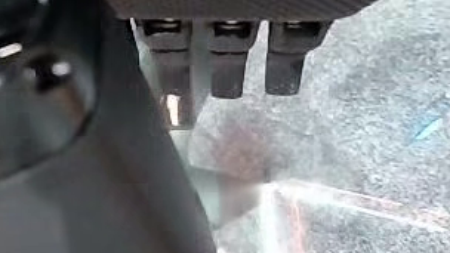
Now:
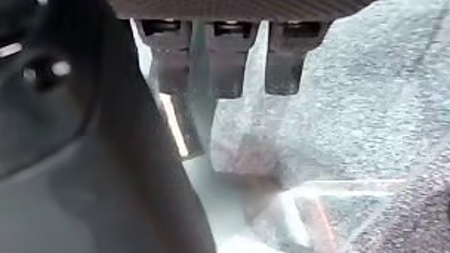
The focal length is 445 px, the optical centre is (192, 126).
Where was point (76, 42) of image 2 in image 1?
on the gripper
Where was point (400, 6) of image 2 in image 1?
out of view
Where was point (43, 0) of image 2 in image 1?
on the gripper
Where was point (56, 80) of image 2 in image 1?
on the gripper
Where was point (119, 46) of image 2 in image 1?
on the gripper
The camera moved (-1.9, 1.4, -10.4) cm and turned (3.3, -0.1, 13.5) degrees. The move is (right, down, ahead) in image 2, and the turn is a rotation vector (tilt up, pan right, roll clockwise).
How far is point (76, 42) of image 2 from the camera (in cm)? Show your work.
In image 1: it moves with the camera, so can't triangulate
Estimated depth ≈ 6.4 cm
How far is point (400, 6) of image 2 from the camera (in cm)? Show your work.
In image 1: out of view, so can't triangulate
Estimated depth ≈ 60.3 cm
